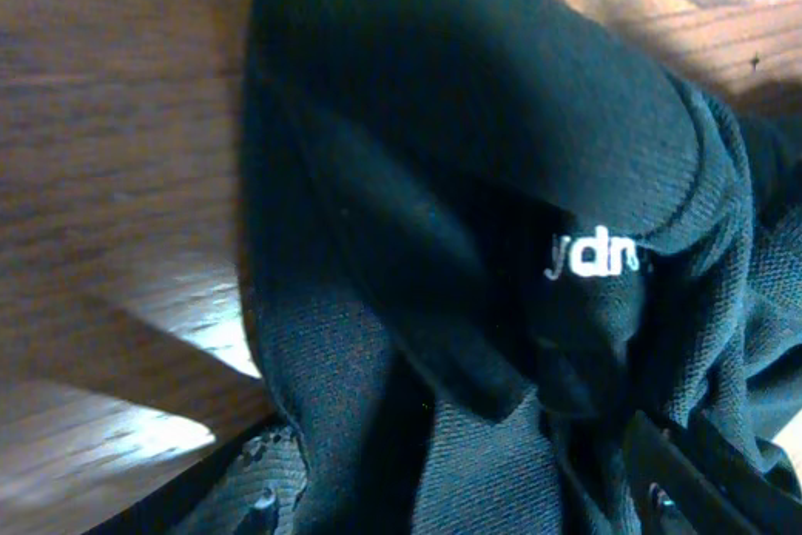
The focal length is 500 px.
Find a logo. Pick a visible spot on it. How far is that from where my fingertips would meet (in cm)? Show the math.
Where the fingertips would meet: pixel (458, 435), depth ≈ 9.5 cm
Logo: pixel (611, 252), depth ≈ 8.8 cm
Forward = object depth − fingertip depth = 8.8 − 9.5 = -0.7 cm
Right of the fingertips ≈ 2.7 cm
Down from the fingertips ≈ -3.5 cm
Distance = √(forward² + right² + down²) = √((-0.7)² + 2.7² + (-3.5)²) = 4.5 cm
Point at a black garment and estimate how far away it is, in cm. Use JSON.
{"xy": [468, 128], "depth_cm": 7.2}
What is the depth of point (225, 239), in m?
0.08
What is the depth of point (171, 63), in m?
0.07
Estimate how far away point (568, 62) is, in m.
0.07
